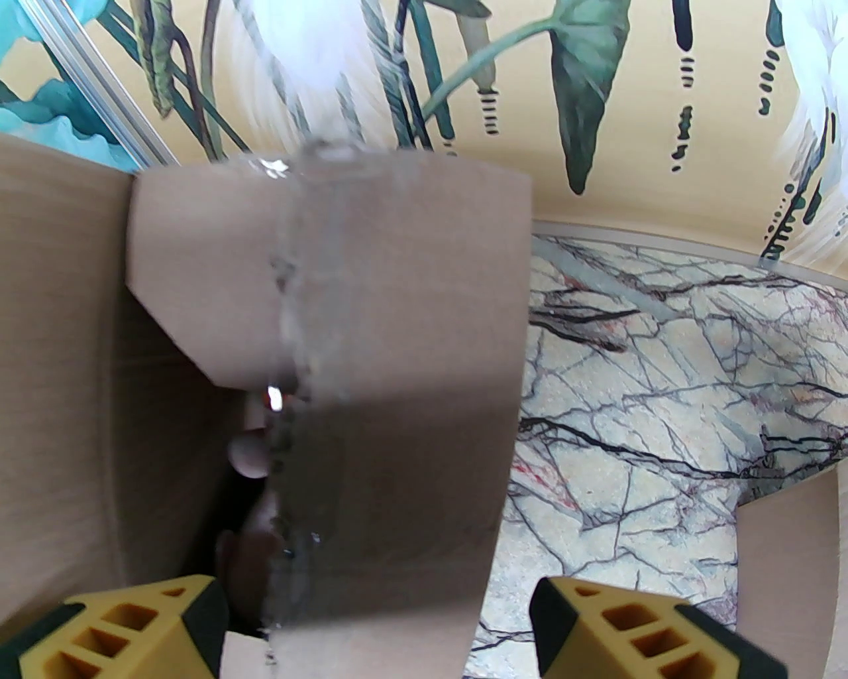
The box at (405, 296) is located 6.2 centimetres from the end effector's fingertips.
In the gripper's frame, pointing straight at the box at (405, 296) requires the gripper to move up.
